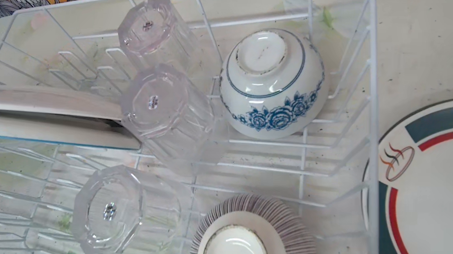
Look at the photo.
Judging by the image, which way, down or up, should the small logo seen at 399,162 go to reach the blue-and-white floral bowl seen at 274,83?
up
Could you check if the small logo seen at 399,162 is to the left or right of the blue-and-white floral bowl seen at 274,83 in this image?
right
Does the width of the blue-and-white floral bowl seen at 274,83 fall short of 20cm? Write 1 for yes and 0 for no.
1
